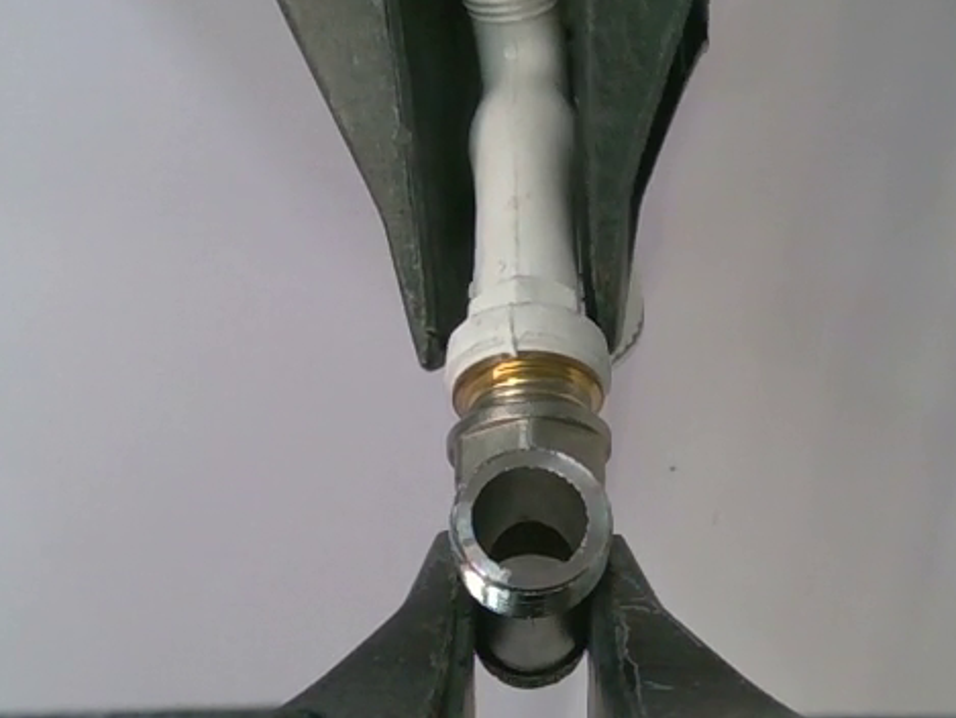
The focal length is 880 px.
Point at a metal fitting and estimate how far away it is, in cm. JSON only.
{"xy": [530, 439], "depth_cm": 12.8}
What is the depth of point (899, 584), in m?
0.381
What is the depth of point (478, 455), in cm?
13.0
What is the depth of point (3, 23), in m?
0.571
